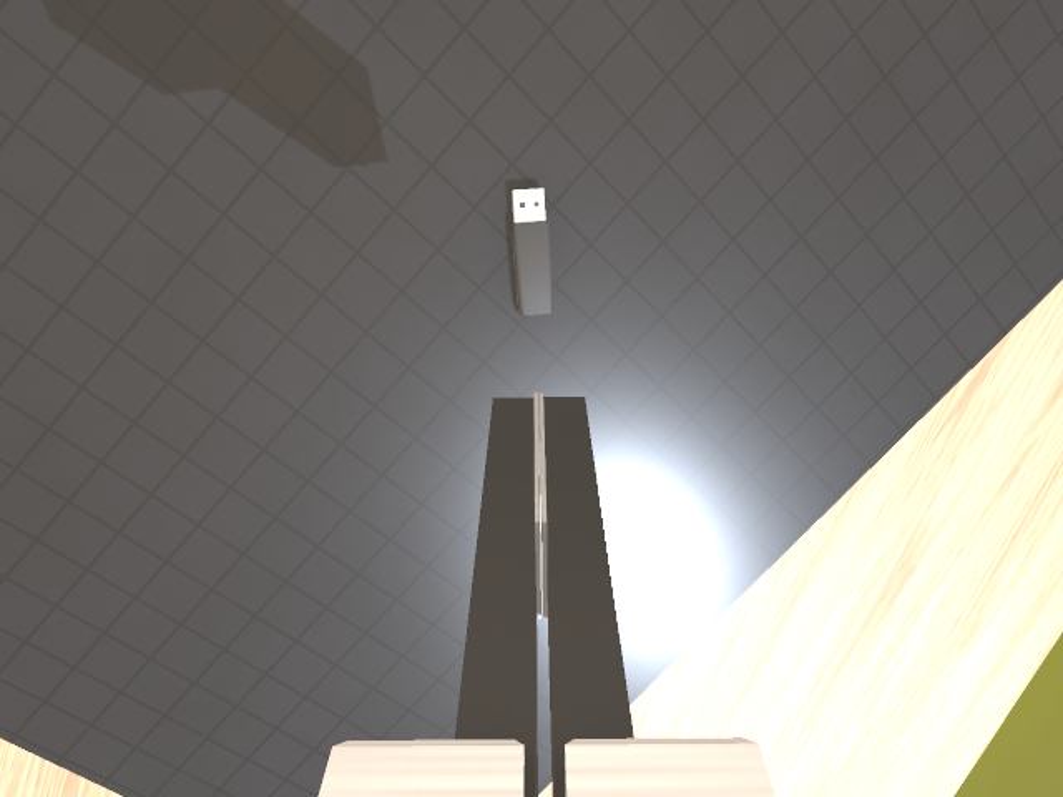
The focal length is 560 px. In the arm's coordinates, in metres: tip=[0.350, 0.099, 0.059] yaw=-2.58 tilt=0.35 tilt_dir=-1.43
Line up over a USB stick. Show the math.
USB stick: at (532, 253)
Spot straight below the gripper: (497, 350)
Gap right in the image: about 0.014 m
Gap up in the image: about 0.039 m
Image right, in the arm's axes = (cos(yaw), sin(yaw)) = (cos(-2.58), sin(-2.58)) = (-0.846, -0.533)
Image up, in the arm's axes = (-sin(yaw), cos(yaw)) = (0.533, -0.846)
Move = gap right * image right + gap up * image up = 0.014 * (-0.846, -0.533) + 0.039 * (0.533, -0.846) = (0.009, -0.040) m
New position = tip + move = (0.350, 0.099) + (0.009, -0.040) = (0.359, 0.059) m
Length of the move = sqrt(0.009^2 + (-0.040)^2) = 0.041 m
Lined up to begin with (within 0.02 m)? 0.041 >= 0.02, so no
